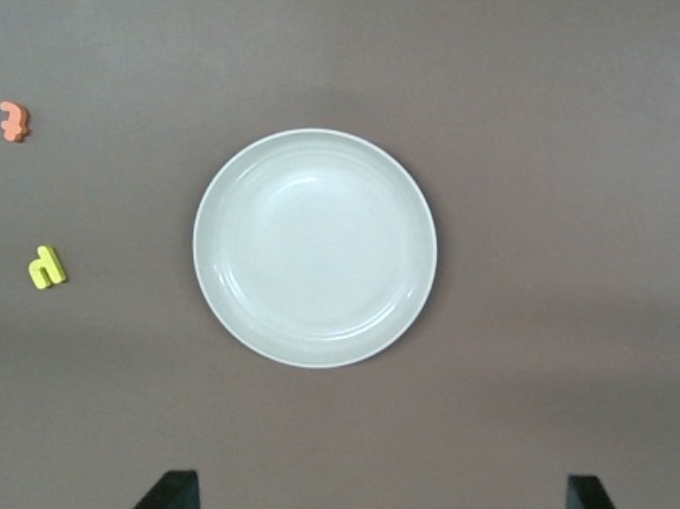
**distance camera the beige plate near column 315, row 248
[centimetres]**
~52.9 centimetres

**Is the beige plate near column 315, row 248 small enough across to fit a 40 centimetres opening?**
Yep

